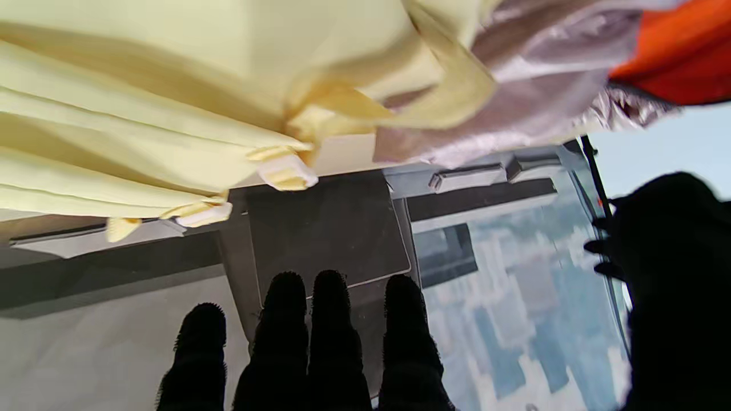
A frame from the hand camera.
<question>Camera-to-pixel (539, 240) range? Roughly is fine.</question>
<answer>About 865 millimeters.</answer>
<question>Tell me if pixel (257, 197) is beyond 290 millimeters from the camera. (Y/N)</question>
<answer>Y.</answer>
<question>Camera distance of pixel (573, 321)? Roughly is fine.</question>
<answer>About 850 millimeters.</answer>
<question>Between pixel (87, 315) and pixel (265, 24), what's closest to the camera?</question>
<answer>Pixel (265, 24).</answer>
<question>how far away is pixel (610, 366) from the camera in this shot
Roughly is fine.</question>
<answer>About 867 millimeters.</answer>
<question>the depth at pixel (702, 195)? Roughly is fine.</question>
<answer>About 315 millimeters.</answer>
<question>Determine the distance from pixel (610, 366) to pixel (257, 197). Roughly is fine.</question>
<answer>About 1056 millimeters.</answer>
